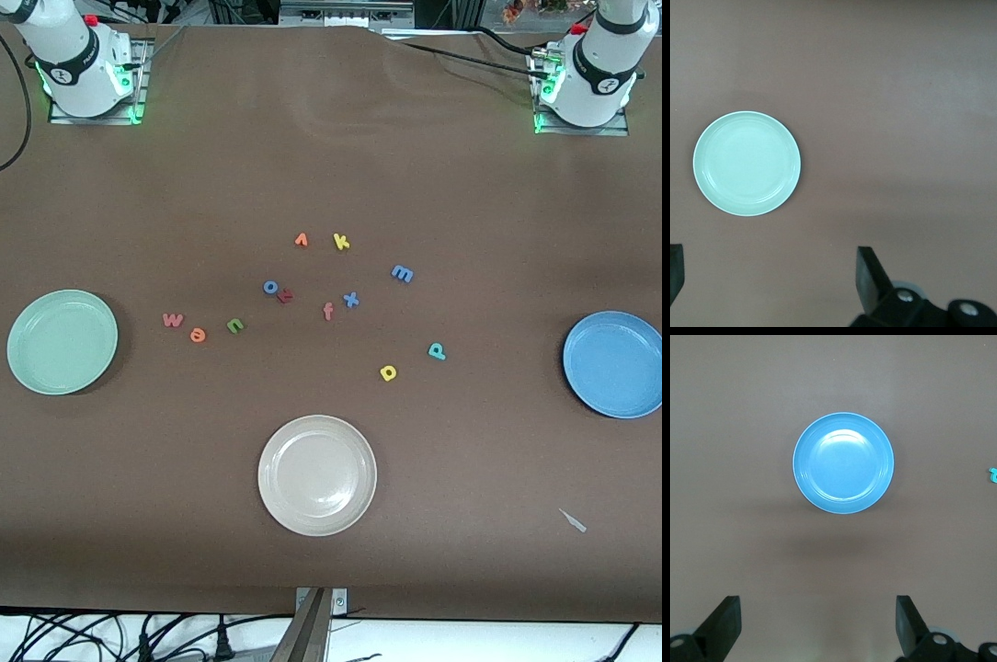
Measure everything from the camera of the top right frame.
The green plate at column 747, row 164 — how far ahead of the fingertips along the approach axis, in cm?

Around 40.5 centimeters to go.

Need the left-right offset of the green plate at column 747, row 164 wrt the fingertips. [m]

For the green plate at column 747, row 164: 0.072 meters to the left.

